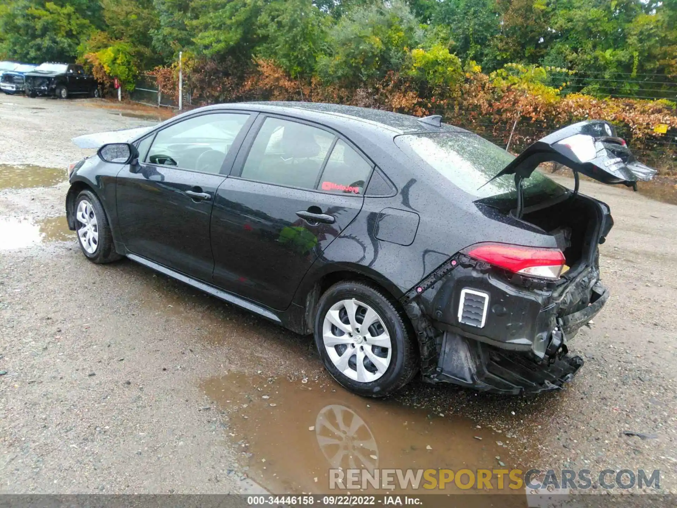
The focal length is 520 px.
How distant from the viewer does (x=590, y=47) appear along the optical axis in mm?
18344

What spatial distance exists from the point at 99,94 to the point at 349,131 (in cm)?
2705

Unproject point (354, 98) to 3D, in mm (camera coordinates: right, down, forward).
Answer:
(492, -4667, 15594)

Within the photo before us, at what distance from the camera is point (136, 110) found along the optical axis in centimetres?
2239

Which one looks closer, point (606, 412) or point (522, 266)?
point (522, 266)

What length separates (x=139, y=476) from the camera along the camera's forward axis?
259 cm

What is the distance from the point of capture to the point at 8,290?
4402mm

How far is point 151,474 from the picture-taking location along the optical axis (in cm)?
260

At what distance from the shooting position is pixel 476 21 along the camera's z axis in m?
21.8

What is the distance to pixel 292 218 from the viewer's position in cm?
340

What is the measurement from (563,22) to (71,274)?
19.8 m

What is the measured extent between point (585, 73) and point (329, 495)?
19.0 m

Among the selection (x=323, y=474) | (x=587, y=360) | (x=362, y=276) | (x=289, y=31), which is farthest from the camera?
(x=289, y=31)

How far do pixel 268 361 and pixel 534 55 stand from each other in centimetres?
2087

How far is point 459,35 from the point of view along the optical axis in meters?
22.5

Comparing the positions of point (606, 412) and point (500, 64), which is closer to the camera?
point (606, 412)

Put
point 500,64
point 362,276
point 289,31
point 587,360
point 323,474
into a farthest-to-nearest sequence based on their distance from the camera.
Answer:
point 500,64
point 289,31
point 587,360
point 362,276
point 323,474

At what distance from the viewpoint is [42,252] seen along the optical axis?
527cm

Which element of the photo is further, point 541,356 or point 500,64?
point 500,64

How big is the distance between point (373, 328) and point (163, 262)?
209 centimetres

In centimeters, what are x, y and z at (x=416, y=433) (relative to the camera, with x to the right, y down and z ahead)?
(46, 104, 304)

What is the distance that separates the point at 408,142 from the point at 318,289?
112cm

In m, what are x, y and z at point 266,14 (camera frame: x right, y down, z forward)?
(-2.52, -8.40, 18.23)
